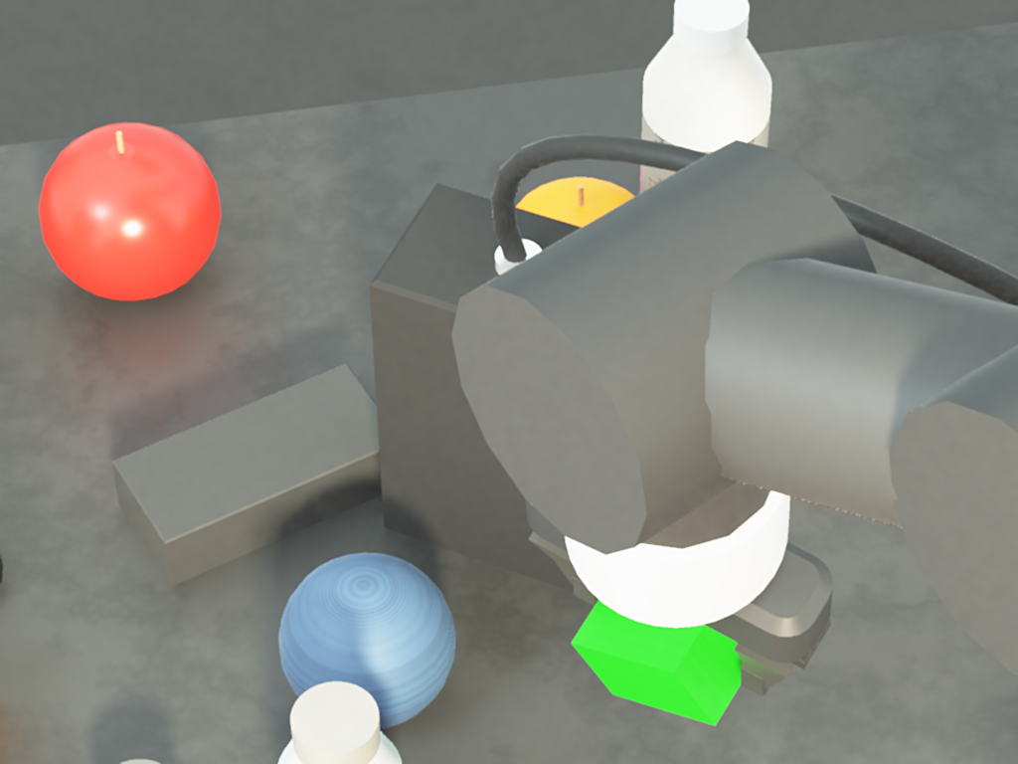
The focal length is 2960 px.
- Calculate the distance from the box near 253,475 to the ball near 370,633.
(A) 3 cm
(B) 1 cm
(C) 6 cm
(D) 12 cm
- (D) 12 cm
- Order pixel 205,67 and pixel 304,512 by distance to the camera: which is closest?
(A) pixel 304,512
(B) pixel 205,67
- (A) pixel 304,512
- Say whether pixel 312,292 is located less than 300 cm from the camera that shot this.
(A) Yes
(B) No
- (A) Yes
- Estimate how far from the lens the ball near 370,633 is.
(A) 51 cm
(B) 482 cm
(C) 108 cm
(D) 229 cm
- (C) 108 cm
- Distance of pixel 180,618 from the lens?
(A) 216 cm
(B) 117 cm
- (B) 117 cm
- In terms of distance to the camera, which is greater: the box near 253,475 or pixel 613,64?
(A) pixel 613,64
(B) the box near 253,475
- (A) pixel 613,64
